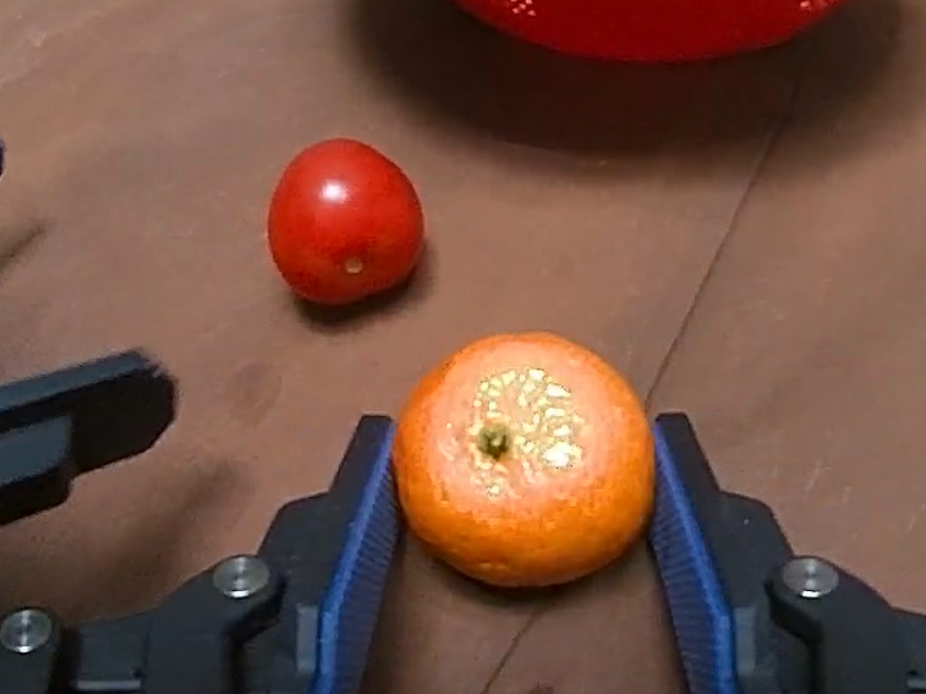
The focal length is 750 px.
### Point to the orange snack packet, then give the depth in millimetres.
I can't spot any orange snack packet.

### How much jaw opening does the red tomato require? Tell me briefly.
To fit around the red tomato, the fingers should spread 30 mm.

